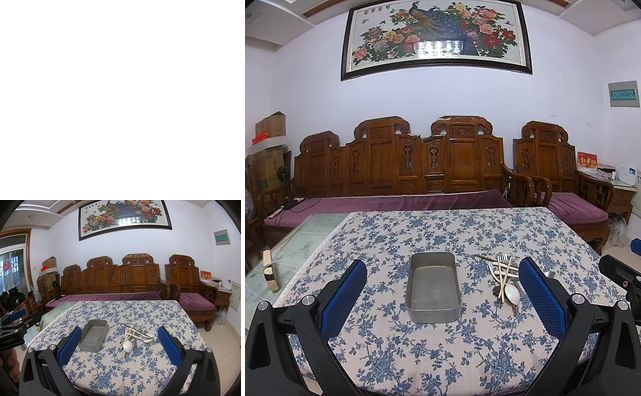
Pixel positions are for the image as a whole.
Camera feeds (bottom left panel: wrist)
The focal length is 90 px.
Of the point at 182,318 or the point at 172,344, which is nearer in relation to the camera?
the point at 172,344

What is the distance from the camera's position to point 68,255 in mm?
1684

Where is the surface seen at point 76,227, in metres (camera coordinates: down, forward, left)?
(-1.644, 1.400, 0.978)

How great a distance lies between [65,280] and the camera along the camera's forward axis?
1.836 m

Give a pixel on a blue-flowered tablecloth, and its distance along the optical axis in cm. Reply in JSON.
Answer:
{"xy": [135, 310], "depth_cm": 73.3}

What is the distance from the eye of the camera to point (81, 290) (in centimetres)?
175.9

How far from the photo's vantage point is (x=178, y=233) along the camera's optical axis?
1053 mm

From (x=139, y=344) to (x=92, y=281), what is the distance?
1.525 metres

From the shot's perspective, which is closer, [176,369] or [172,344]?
[172,344]

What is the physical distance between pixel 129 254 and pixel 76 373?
165.0cm

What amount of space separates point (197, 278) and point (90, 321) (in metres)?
1.758

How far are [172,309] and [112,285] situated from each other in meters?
1.126

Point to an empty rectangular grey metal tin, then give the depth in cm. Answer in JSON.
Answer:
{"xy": [93, 337], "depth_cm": 47.7}

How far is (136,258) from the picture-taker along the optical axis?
4.643 feet

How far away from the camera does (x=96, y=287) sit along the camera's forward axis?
1.665 metres

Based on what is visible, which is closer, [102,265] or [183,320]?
[183,320]

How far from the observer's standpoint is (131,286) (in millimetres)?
1513

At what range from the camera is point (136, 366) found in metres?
0.299

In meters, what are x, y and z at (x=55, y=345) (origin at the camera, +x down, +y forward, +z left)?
(0.042, 0.065, 0.061)
